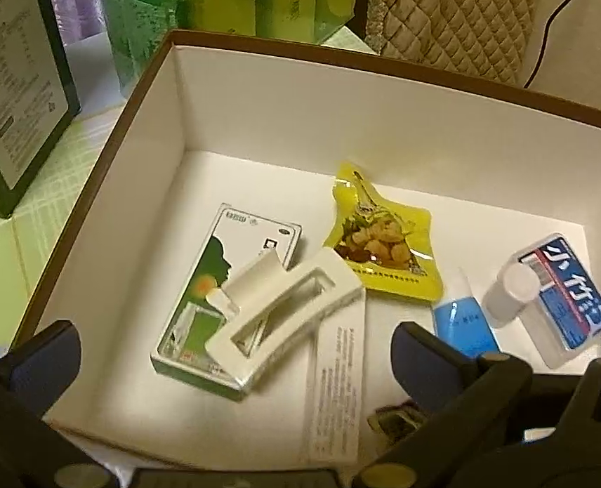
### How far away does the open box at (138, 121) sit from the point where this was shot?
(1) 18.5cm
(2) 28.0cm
2

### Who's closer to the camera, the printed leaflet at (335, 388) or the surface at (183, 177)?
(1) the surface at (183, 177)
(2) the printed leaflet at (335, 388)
2

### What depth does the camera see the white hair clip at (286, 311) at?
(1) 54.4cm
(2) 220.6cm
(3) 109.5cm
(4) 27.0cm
4

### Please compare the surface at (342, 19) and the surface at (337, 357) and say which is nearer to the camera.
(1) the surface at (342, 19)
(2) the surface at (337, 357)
2

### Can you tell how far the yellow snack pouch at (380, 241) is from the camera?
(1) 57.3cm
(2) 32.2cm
2

